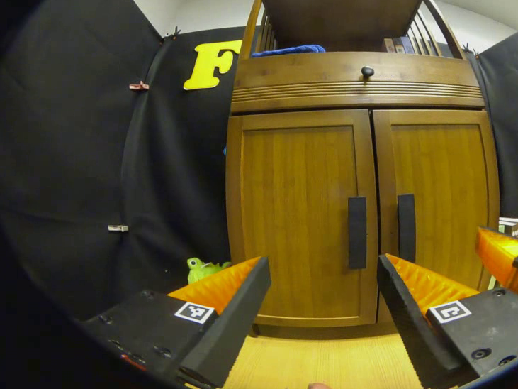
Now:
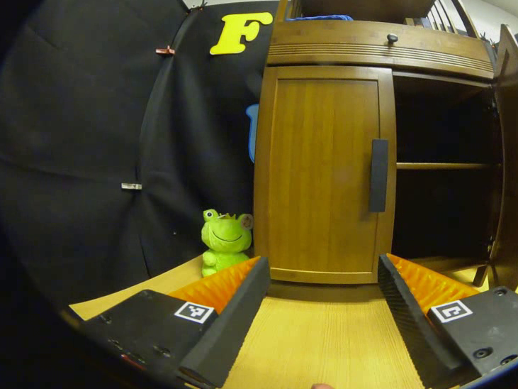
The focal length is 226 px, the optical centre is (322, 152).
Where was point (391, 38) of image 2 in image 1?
[366, 71]
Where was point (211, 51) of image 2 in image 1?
[185, 86]
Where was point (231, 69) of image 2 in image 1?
[206, 105]
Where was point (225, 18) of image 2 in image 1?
[198, 48]
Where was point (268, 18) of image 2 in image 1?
[241, 47]
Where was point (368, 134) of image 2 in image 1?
[345, 188]
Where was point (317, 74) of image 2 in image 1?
[285, 122]
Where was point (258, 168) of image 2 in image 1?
[231, 227]
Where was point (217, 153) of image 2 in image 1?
[199, 194]
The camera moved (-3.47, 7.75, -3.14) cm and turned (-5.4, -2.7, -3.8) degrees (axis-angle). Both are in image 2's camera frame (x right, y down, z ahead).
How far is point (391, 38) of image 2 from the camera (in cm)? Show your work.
Same point in image 1: (366, 71)
Lens distortion: too large to triangulate
Depth ≈ 44.0 cm
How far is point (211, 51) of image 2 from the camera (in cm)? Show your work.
Same point in image 1: (185, 86)
Lens distortion: too large to triangulate
Depth ≈ 90.2 cm
